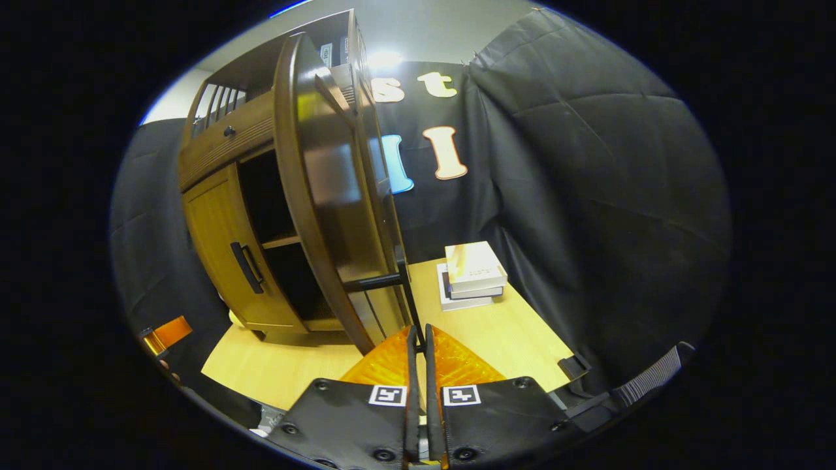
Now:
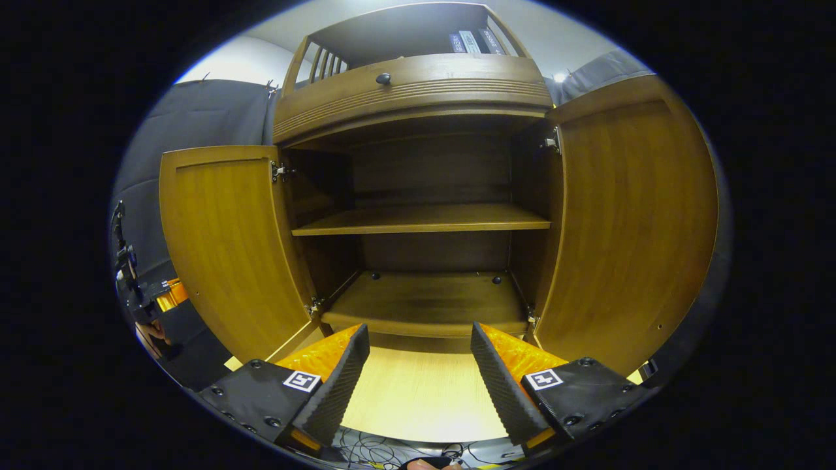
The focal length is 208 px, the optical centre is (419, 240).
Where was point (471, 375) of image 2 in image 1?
hidden
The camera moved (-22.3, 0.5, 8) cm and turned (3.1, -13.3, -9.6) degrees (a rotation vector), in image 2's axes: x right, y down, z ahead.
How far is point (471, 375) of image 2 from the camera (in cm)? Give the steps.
In image 1: hidden, so can't triangulate
Estimated depth ≈ 38.4 cm
